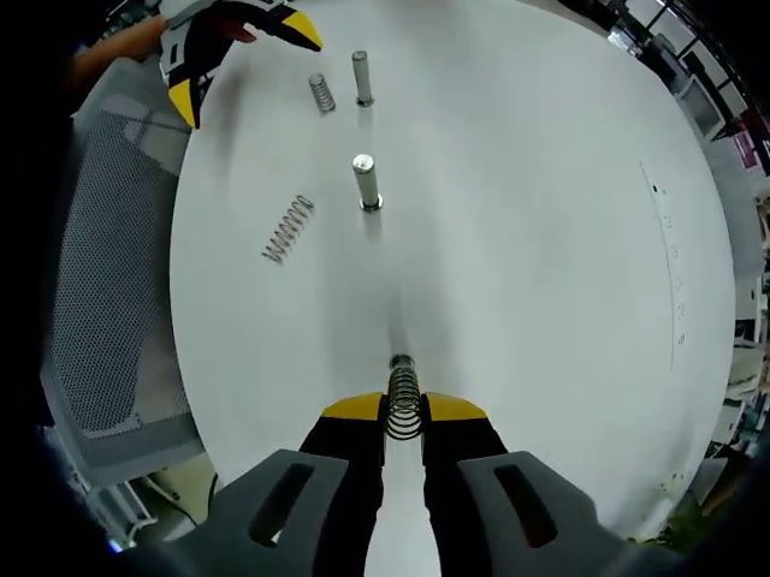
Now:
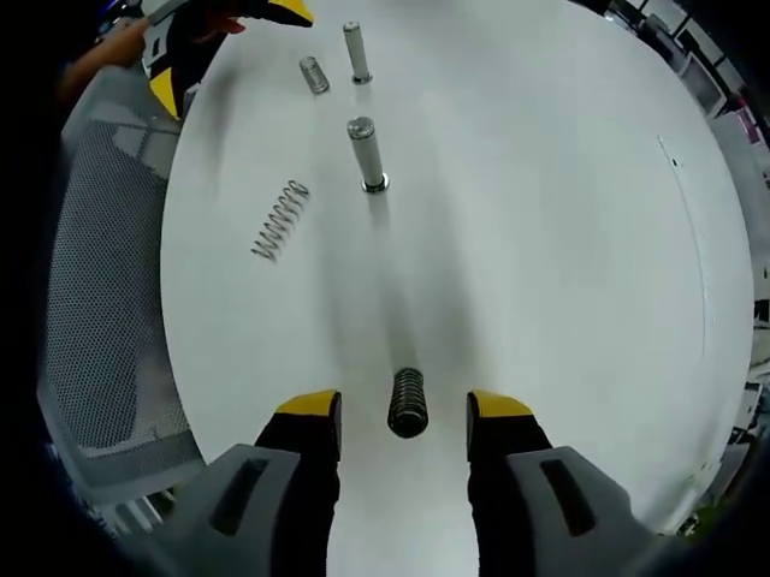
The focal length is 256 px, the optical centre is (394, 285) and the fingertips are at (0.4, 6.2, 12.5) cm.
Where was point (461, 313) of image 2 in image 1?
[441, 319]
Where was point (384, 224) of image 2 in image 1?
[378, 238]
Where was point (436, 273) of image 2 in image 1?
[421, 283]
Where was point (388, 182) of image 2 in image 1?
[382, 202]
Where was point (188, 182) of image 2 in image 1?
[198, 181]
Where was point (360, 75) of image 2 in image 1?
[363, 98]
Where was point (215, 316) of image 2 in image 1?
[224, 310]
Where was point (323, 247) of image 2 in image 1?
[324, 255]
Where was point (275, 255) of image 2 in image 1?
[282, 259]
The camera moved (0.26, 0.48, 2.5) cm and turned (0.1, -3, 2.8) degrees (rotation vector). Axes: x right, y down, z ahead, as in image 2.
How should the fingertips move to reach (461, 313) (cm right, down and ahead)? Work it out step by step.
Same point in image 1: (441, 319)
Lens distortion: small
With the camera's turn undone = (441, 319) rotated by (-0.1, 3, -2.8) degrees = (457, 317)
Parallax in x = 457 − 461 = -4 px, too small to triangulate
Depth by eye ≈ 13.8 cm
Right of the camera = (x − centre x) × depth / focal length = (461 − 394) × 13.8 / 256 = 3.6 cm
Down from the camera = (y − centre y) × depth / focal length = (313 − 285) × 13.8 / 256 = 1.5 cm
From the fingertips = (right, down, depth) − fingertips = (3.6, 1.5, 13.8) − (0.4, 6.2, 12.5) = (3.2, -4.7, 1.3) cm
Is that point where the fingertips would close? no
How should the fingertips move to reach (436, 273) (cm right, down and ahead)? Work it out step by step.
Same point in image 1: (421, 283)
Lens distortion: small
With the camera's turn undone = (421, 283) rotated by (-0.1, 3, -2.8) degrees = (435, 282)
Parallax in y = 282 − 273 = 9 px, too small to triangulate
Depth by eye ≈ 14.0 cm
Right of the camera = (x − centre x) × depth / focal length = (436 − 394) × 14.0 / 256 = 2.3 cm
Down from the camera = (y − centre y) × depth / focal length = (273 − 285) × 14.0 / 256 = -0.7 cm
From the fingertips = (right, down, depth) − fingertips = (2.3, -0.7, 14.0) − (0.4, 6.2, 12.5) = (1.9, -6.9, 1.5) cm
Is that point where the fingertips would close? no
